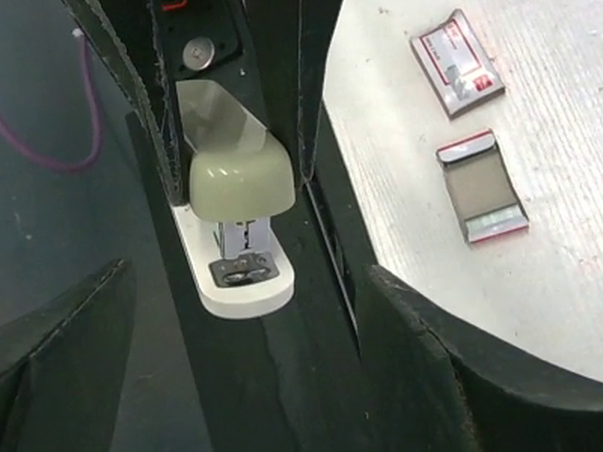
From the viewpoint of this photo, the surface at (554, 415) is 5.7 cm away.
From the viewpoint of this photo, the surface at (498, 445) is 6.8 cm away.
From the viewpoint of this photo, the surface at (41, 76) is 55.7 cm away.
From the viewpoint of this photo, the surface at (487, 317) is 39.8 cm away.
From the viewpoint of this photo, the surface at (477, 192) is 40.5 cm away.
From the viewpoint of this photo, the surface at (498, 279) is 39.8 cm away.
